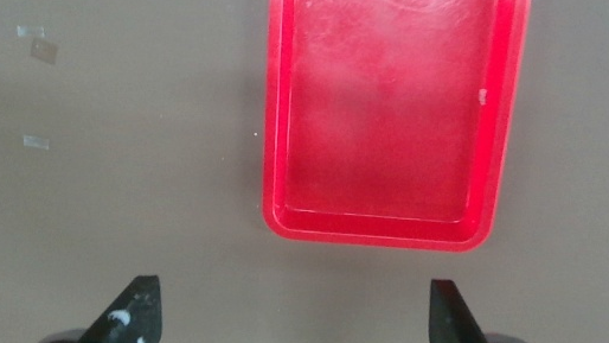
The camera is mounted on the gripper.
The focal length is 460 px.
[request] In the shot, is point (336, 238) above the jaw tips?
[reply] Yes.
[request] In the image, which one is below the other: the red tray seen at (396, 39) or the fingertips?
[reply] In the image, the fingertips are below the red tray seen at (396, 39).
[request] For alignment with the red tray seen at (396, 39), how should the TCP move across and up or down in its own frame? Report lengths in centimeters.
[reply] Move the gripper 8.7 cm to the right and 10.9 cm up.
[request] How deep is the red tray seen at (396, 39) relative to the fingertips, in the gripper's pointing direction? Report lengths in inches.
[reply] I'd say 14.0 in.
